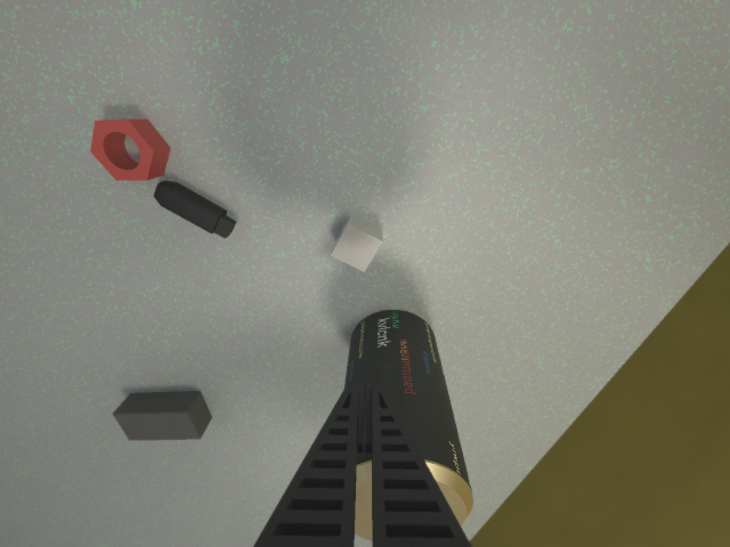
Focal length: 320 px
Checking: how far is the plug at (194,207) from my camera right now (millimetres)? roughly 197 mm
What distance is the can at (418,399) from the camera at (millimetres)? roughly 164 mm
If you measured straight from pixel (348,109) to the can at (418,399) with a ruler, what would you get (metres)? roughly 0.162 m
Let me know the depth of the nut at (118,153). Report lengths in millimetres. roughly 191 mm
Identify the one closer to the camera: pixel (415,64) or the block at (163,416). pixel (415,64)
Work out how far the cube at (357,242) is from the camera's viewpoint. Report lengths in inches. roughly 7.6 in
